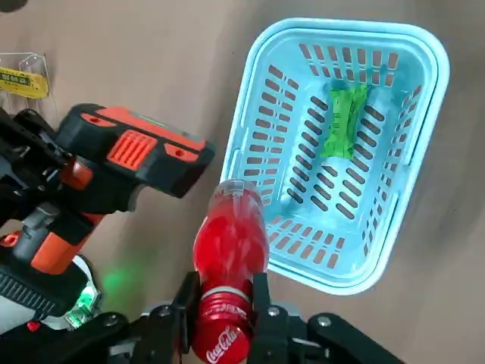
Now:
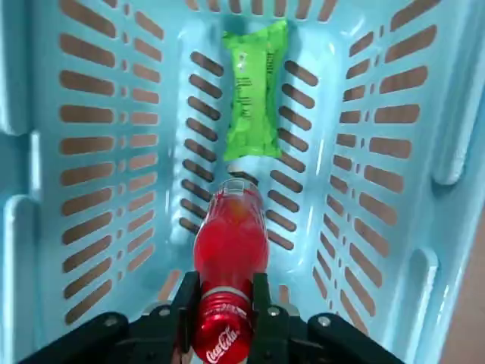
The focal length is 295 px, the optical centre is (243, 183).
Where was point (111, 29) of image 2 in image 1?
[277, 88]
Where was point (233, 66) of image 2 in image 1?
[333, 106]
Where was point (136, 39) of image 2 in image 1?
[286, 90]
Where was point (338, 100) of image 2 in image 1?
[393, 130]
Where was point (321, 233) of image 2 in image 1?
[371, 210]
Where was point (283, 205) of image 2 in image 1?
[351, 190]
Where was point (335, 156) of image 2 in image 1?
[386, 163]
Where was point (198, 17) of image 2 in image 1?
[318, 79]
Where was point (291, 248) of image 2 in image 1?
[352, 218]
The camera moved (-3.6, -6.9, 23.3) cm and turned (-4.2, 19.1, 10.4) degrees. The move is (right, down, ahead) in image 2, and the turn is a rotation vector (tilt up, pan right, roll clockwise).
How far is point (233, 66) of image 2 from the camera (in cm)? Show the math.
Same point in image 1: (333, 106)
Lens distortion: small
Without the rotation = (333, 106) rotated by (4.2, -19.1, -10.4) degrees = (216, 80)
Shift in x = 216 − 233 = -17 px
Pixels from centre = 216 − 243 = -27 px
Depth = (focal length × move right − pixels from centre × move ahead) / shift = (295 × (-3.6) − (-27) × 23.3) / (-17) = (-1062 − (-629.1)) / (-17) = -432.9 / (-17) = 25.5 cm
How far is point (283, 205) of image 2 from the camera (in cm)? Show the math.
Same point in image 1: (351, 190)
Lens distortion: small
Without the rotation = (351, 190) rotated by (4.2, -19.1, -10.4) degrees = (246, 159)
Shift in y = 159 − 205 = -46 px
Pixels from centre = 159 − 183 = -24 px
Depth = (focal length × move down − pixels from centre × move ahead) / shift = (295 × (-6.9) − (-24) × 23.3) / (-46) = (-2035.5 − (-559.2)) / (-46) = -1476.3 / (-46) = 32.1 cm
